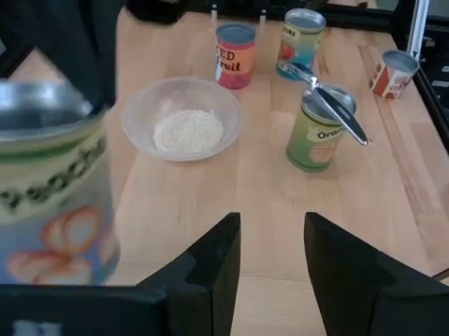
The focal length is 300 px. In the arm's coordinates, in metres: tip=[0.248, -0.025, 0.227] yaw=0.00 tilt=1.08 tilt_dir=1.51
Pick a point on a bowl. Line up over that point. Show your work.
Bowl: at (177, 93)
Spot straight below the gripper: below the picture
Gap right in the picture ≈ -0.090 m
Gap up in the picture ≈ 0.330 m
Picture right, in the arm's axes = (cos(yaw), sin(yaw)) = (cos(0.00), sin(0.00)) = (1.000, 0.000)
Picture up, in the arm's axes = (-sin(yaw), cos(yaw)) = (0.000, 1.000)
Move = gap right * picture right + gap up * picture up = -0.090 * (1.000, 0.000) + 0.330 * (0.000, 1.000) = (-0.090, 0.330) m
New position = tip + move = (0.248, -0.025) + (-0.090, 0.330) = (0.158, 0.305) m
Length of the move = sqrt((-0.090)^2 + 0.330^2) = 0.342 m
Lined up already (within 0.02 m)? 0.342 >= 0.02, so no
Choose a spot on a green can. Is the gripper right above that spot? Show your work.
Green can: at (318, 131)
Spot straight below the gripper: below the picture
Gap right in the picture ≈ 0.096 m
Gap up in the picture ≈ 0.220 m
Picture right, in the arm's axes = (cos(yaw), sin(yaw)) = (cos(0.00), sin(0.00)) = (1.000, 0.000)
Picture up, in the arm's axes = (-sin(yaw), cos(yaw)) = (0.000, 1.000)
Move = gap right * picture right + gap up * picture up = 0.096 * (1.000, 0.000) + 0.220 * (0.000, 1.000) = (0.096, 0.220) m
New position = tip + move = (0.248, -0.025) + (0.096, 0.220) = (0.344, 0.195) m
Length of the move = sqrt(0.096^2 + 0.220^2) = 0.240 m
Lined up (within 0.02 m)? 0.240 >= 0.02, so no
